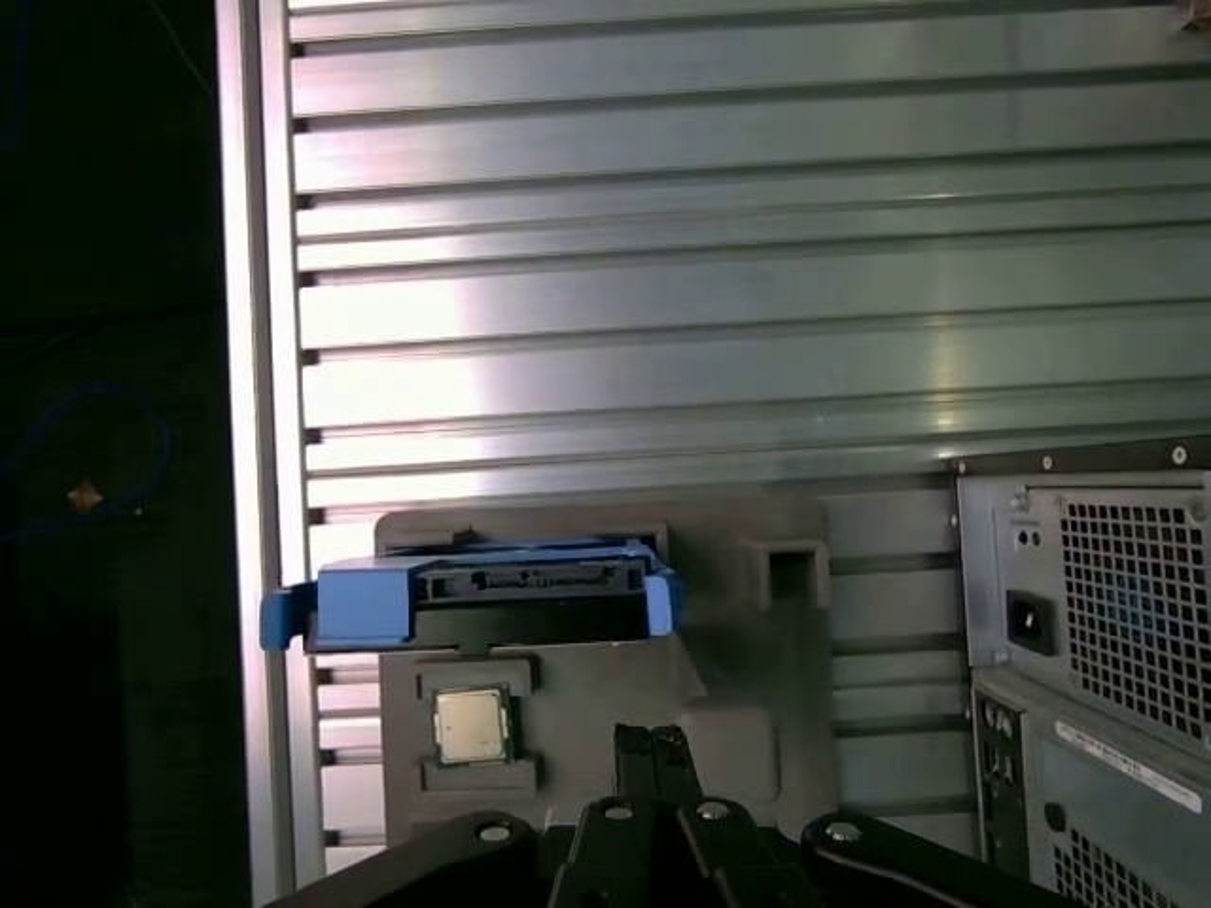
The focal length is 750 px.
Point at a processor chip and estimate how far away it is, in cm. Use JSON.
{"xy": [468, 717], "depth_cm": 34.5}
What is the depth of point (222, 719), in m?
1.15
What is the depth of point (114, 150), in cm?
119.8
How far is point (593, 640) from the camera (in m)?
0.21
